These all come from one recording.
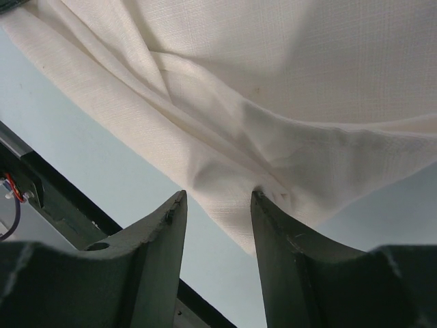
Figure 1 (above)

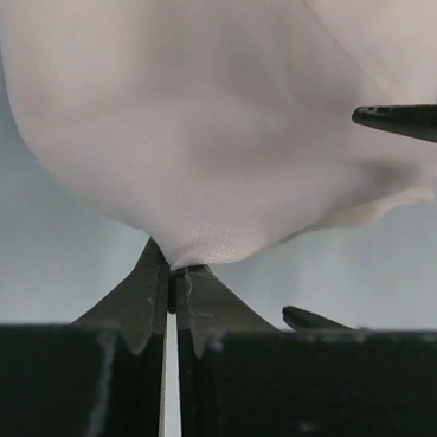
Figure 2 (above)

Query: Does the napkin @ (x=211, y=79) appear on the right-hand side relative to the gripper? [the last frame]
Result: yes
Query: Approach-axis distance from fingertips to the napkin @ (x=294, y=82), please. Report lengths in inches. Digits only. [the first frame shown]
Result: 0.9
